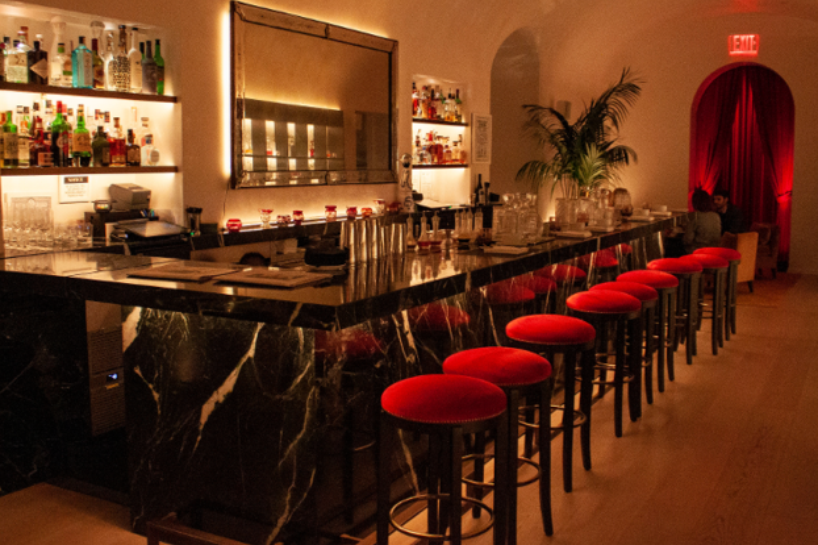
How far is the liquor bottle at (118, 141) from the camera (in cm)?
462.9
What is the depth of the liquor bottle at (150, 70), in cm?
482.8
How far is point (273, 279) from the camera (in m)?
2.82
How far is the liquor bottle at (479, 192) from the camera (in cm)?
810.9
